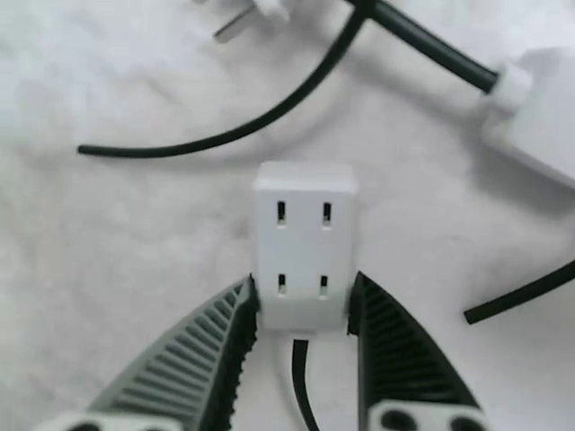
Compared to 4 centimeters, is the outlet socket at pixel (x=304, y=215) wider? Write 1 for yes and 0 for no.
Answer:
0
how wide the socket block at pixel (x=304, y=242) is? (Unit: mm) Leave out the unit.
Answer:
26
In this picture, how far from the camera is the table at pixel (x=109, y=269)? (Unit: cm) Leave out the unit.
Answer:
15.0
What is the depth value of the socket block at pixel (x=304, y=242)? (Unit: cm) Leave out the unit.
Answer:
10.6
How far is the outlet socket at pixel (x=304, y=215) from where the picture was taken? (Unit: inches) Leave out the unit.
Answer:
4.1
